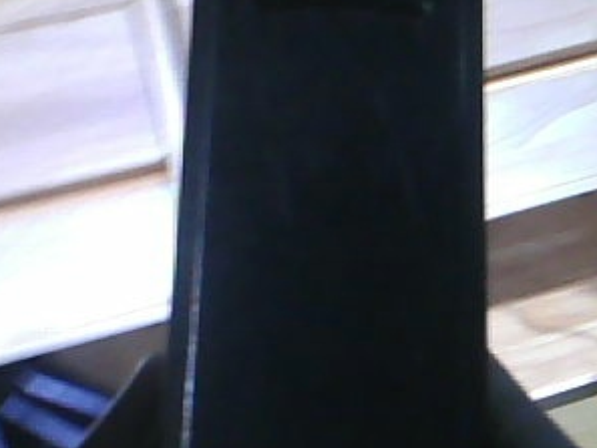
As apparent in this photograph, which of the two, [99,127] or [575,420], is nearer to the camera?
[99,127]

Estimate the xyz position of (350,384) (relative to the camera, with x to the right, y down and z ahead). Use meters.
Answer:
(0.005, 0.015, 0.092)

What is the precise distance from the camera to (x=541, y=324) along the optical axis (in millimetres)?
1210

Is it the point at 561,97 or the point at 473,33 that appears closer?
the point at 473,33

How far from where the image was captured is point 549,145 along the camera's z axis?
859 millimetres

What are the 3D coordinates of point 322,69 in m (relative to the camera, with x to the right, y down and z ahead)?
(0.002, -0.016, 0.101)

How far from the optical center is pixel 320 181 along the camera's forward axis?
0.320ft

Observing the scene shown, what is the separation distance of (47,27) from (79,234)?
0.627 ft

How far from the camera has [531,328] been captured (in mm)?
1208

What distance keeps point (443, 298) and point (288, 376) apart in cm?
1.7

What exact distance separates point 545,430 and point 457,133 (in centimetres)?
3.0

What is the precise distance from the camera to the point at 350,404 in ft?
0.299

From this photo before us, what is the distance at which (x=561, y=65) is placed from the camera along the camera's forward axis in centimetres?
80.2

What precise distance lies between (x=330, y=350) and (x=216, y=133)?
0.024m

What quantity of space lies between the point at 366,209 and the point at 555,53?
2.413 feet

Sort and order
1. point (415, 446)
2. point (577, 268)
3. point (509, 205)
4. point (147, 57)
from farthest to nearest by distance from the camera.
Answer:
point (577, 268) > point (509, 205) > point (147, 57) > point (415, 446)

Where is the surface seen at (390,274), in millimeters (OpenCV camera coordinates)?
(9, 5, 96)

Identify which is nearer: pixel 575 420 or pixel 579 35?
pixel 579 35

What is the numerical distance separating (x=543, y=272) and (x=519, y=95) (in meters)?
0.474

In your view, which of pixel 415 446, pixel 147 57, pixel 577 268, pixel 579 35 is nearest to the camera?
pixel 415 446

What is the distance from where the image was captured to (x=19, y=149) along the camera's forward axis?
684 millimetres

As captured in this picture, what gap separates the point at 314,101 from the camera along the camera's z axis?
0.100m

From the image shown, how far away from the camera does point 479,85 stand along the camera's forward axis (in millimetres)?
104
